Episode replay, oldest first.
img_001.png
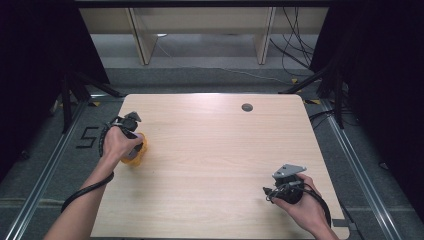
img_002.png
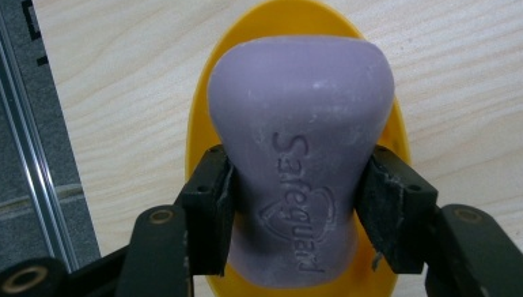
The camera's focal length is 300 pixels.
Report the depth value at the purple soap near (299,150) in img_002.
71 mm.
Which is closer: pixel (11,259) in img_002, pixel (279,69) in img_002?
Pixel (279,69) in img_002.
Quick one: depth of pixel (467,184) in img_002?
142 mm.
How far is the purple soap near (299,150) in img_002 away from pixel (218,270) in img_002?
37 mm.
